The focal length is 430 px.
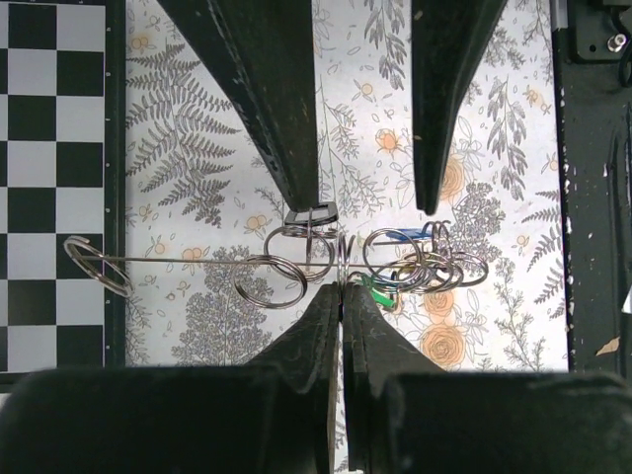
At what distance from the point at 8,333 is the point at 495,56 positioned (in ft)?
1.50

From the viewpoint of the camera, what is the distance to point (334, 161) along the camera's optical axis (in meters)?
0.36

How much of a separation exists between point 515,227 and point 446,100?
0.31 meters

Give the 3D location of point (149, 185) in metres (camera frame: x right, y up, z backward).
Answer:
(-0.137, 0.043, -0.365)

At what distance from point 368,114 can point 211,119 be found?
0.13 meters

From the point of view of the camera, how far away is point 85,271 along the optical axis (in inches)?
13.53

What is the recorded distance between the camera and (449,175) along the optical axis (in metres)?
0.36

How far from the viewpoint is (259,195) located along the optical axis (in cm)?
36.3

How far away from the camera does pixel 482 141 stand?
36.0cm

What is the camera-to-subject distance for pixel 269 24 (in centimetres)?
10.1

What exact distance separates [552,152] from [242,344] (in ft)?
1.04

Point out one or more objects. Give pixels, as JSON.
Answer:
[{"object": "silvery keyring", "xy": [342, 259]}]

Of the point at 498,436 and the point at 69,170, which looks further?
the point at 69,170

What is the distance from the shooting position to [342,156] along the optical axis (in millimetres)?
362

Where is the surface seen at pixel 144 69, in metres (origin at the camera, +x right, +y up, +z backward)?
(-0.142, 0.139, -0.367)

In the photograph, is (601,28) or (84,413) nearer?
(84,413)

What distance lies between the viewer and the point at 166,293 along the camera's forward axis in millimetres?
363

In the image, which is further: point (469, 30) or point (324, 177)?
point (324, 177)
